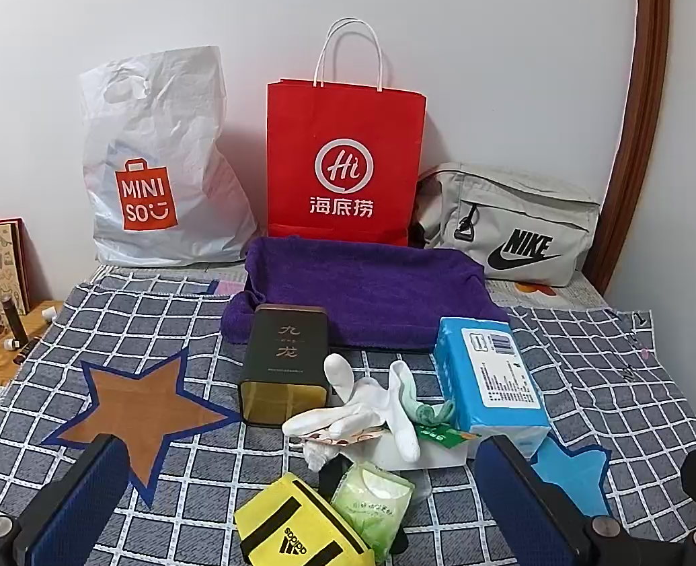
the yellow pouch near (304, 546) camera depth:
24.2 centimetres
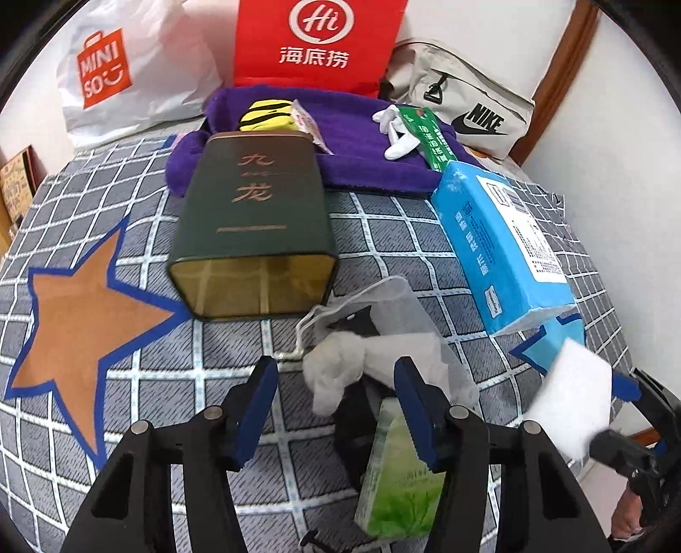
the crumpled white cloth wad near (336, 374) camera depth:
12.8 centimetres
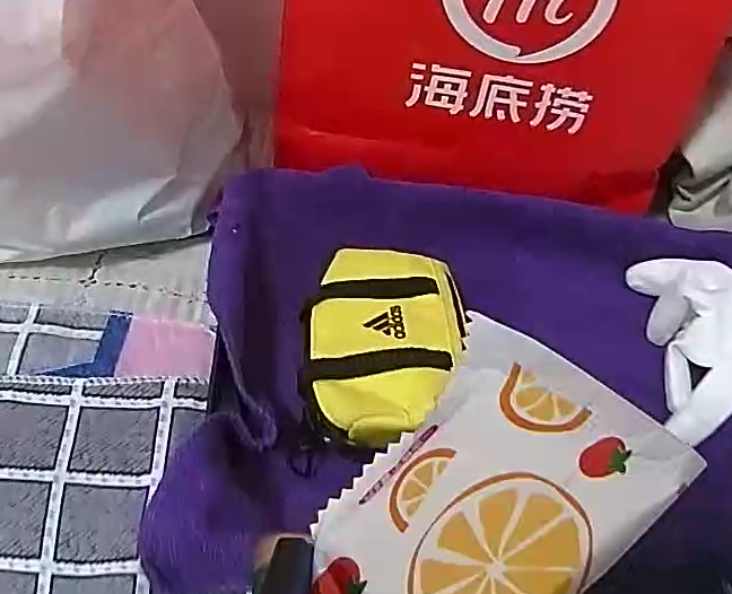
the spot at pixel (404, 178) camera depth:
38.4 centimetres
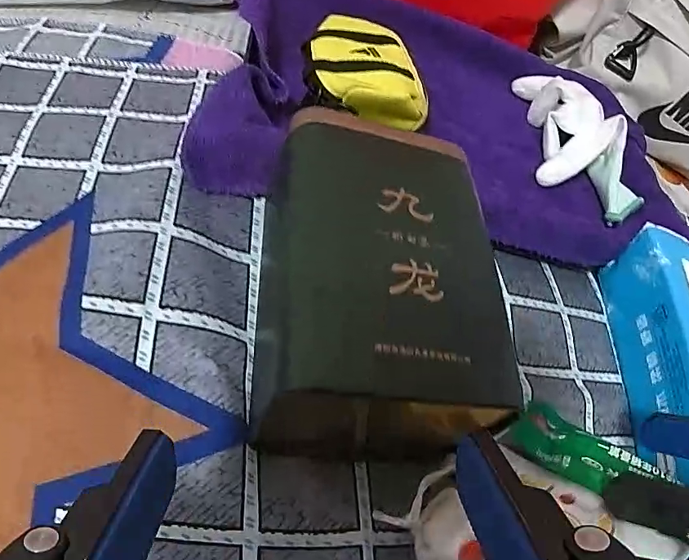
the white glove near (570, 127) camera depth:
33.3 centimetres
